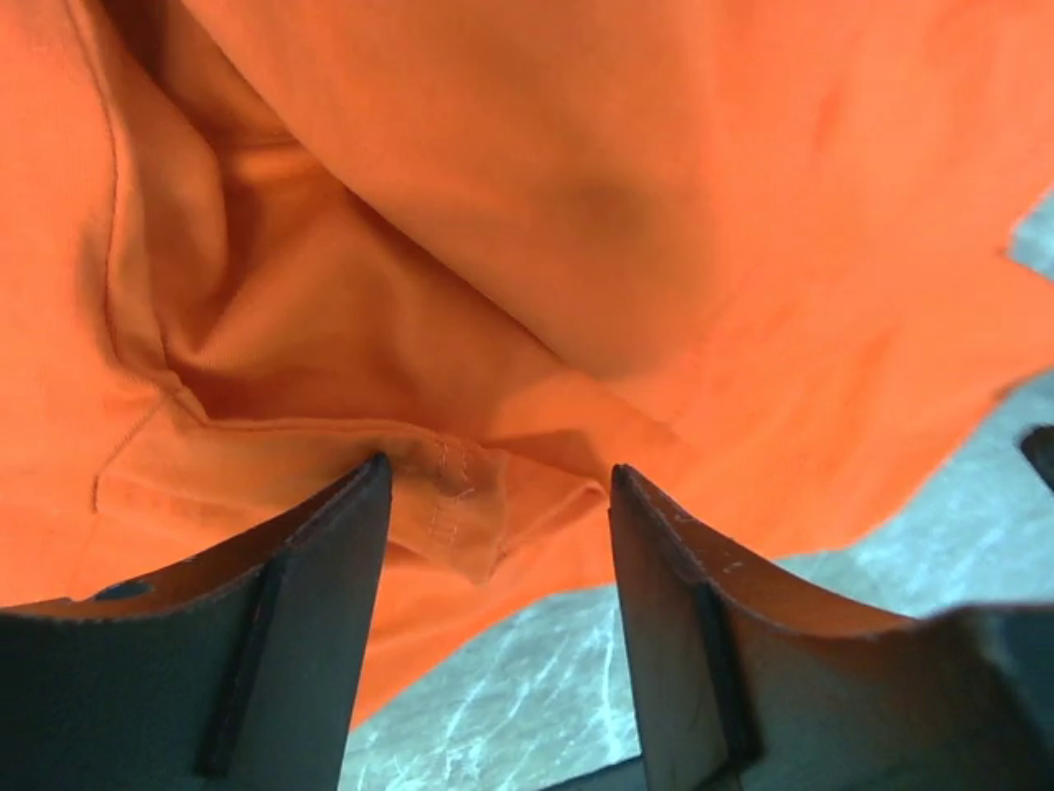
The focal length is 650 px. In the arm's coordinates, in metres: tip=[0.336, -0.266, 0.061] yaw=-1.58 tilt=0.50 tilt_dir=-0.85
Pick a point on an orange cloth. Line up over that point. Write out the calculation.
Orange cloth: at (517, 248)
Going straight down, the gripper lands at: (466, 418)
Error right in the image ≈ 0.011 m
Error up in the image ≈ 0.047 m
Image right, in the arm's axes = (cos(yaw), sin(yaw)) = (cos(-1.58), sin(-1.58)) = (-0.009, -1.000)
Image up, in the arm's axes = (-sin(yaw), cos(yaw)) = (1.000, -0.009)
Move = error right × image right + error up × image up = 0.011 × (-0.009, -1.000) + 0.047 × (1.000, -0.009) = (0.047, -0.011) m
New position = tip + move = (0.336, -0.266) + (0.047, -0.011) = (0.383, -0.277) m
Distance to move = √(0.047² + (-0.011)²) = 0.048 m
Lined up before moving (within 0.02 m)? 0.048 ≥ 0.02, so no
